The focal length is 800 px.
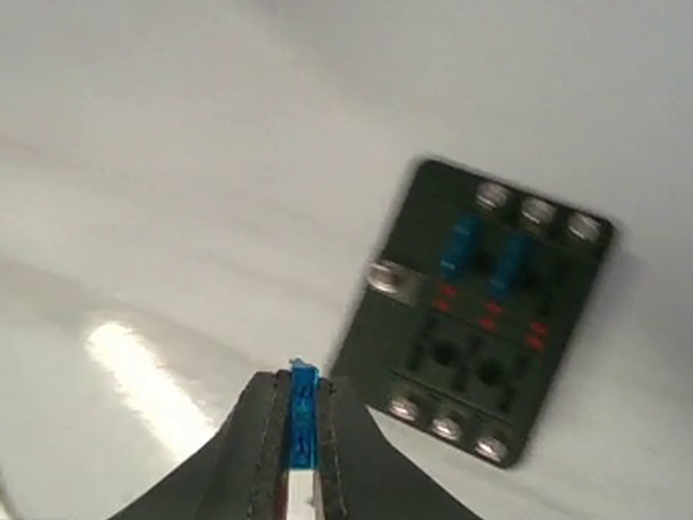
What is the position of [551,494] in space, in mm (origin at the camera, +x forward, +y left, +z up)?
(249, -64, -74)

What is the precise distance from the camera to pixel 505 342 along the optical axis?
0.791 feet

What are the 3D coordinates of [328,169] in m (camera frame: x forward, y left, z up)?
(0.289, 0.007, 0.032)

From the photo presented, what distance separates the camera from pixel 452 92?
0.279 metres

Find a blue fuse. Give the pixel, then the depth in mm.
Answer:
[303, 393], 129 mm

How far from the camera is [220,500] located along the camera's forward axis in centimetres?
8.4

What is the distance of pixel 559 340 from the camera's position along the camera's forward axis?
0.787 feet

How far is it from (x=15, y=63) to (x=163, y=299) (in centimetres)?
12.9

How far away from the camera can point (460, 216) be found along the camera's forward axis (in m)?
0.258

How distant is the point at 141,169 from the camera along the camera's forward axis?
0.312 meters

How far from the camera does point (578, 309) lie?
241 millimetres

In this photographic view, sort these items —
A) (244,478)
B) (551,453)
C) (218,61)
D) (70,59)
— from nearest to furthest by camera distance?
(244,478)
(551,453)
(218,61)
(70,59)

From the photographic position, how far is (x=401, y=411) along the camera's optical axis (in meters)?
0.262

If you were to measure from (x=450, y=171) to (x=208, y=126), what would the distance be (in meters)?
0.097

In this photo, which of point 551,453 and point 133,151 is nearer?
point 551,453

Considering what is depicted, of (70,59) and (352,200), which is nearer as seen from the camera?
(352,200)

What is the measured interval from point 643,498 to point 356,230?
0.126m

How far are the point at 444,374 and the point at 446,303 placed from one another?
2.2 centimetres
